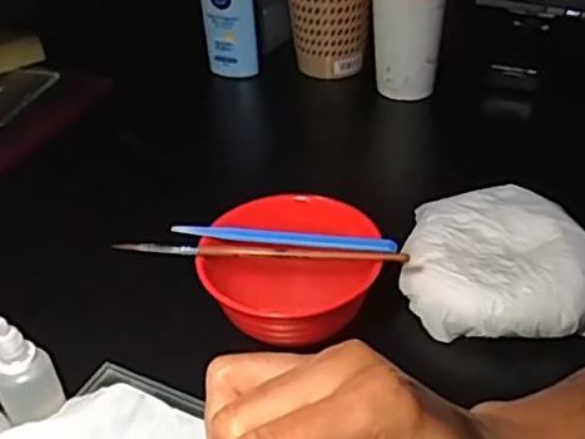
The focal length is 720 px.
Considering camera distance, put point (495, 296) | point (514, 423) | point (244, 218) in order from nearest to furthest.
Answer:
point (514, 423) < point (495, 296) < point (244, 218)

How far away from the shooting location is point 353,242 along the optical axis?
43.1cm

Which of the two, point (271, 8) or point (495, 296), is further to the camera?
point (271, 8)

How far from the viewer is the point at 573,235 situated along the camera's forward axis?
44.1cm

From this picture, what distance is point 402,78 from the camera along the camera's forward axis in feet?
2.167

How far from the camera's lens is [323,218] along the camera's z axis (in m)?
0.469

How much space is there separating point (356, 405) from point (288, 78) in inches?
21.49

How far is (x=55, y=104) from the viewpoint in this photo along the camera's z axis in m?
0.675

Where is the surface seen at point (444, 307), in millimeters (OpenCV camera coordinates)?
(91, 53, 427)

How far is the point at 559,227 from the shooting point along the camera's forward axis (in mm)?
448

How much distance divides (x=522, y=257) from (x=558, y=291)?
0.035 m

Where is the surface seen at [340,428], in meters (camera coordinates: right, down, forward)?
(0.015, 0.066, 0.227)

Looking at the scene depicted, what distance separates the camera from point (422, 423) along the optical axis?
0.234m

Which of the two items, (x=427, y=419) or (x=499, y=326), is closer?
(x=427, y=419)

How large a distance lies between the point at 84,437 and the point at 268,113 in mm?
430

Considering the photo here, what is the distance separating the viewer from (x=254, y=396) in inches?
10.00

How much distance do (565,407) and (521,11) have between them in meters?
0.506

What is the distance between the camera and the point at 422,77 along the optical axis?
2.163 ft

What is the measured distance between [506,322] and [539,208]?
0.089 m

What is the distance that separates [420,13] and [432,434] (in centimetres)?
45.9

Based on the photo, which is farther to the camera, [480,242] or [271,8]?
[271,8]

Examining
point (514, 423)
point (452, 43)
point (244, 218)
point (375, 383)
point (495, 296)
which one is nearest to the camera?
point (375, 383)

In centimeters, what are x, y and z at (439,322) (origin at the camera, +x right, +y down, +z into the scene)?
(8.8, 6.2, 43.1)
